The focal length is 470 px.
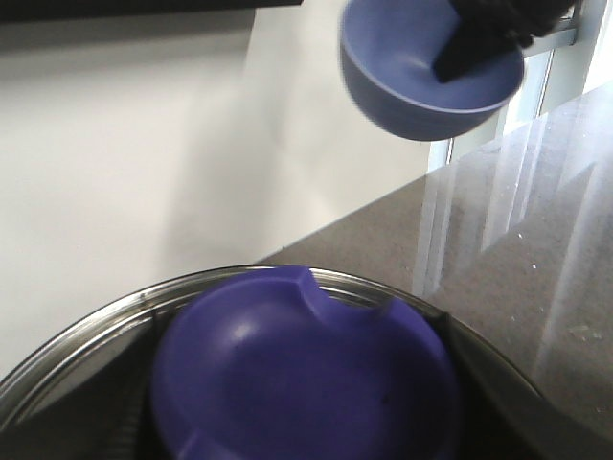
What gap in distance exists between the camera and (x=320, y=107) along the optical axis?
57.6 cm

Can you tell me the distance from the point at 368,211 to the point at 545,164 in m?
0.40

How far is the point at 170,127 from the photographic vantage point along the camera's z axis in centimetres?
44.5

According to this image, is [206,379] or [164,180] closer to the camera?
[206,379]

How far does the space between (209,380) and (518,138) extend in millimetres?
1042

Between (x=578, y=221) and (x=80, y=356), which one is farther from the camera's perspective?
(x=578, y=221)

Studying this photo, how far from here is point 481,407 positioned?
77mm

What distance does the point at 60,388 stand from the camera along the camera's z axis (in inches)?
5.80

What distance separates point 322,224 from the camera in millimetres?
667

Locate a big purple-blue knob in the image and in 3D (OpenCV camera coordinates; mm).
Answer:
[298, 373], at (-2, 31, 90)

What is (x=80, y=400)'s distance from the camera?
0.230 feet

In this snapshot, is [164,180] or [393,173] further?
[393,173]

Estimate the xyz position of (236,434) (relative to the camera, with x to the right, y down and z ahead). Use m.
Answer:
(-0.012, 0.037, 0.079)

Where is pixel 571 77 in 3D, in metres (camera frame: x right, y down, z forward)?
(1.113, -0.563, 2.010)

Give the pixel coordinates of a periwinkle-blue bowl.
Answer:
[412,90]

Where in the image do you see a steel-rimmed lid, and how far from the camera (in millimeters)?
(86, 331), 159 millimeters

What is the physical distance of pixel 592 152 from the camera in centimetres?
92.7

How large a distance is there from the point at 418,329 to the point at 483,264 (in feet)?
1.78

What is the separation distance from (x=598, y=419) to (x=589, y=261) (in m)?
0.26

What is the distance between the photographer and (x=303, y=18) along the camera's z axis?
0.51 m
